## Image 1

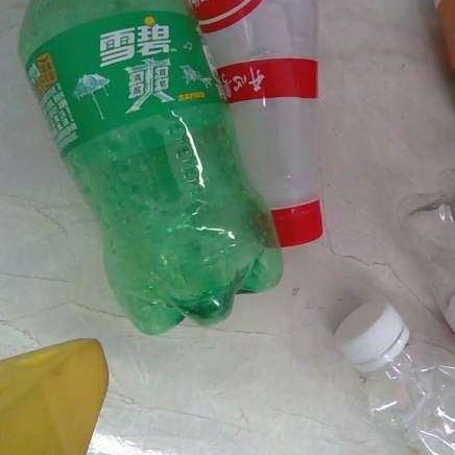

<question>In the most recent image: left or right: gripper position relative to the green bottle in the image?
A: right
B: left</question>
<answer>A</answer>
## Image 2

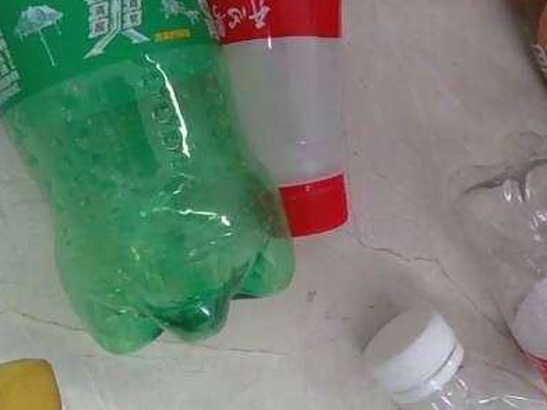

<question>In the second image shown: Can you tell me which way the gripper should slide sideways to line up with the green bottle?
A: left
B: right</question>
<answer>A</answer>
